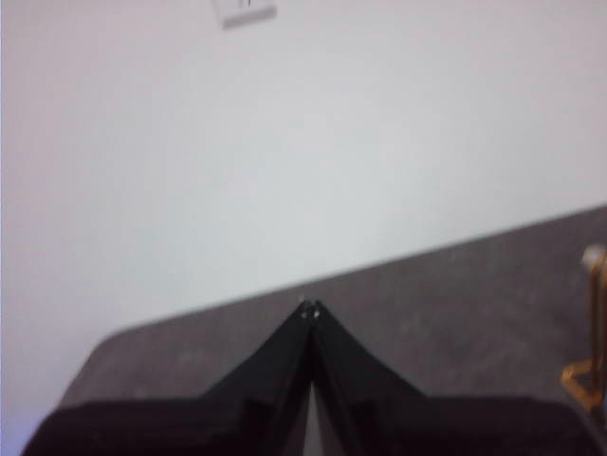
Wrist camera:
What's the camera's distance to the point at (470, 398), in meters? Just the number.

0.058

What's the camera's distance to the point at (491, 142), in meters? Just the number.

0.771

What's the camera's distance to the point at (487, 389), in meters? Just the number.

0.477

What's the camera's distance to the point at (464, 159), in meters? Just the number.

0.775

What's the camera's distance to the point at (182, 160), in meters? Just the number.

0.718

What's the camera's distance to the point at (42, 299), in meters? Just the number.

0.769

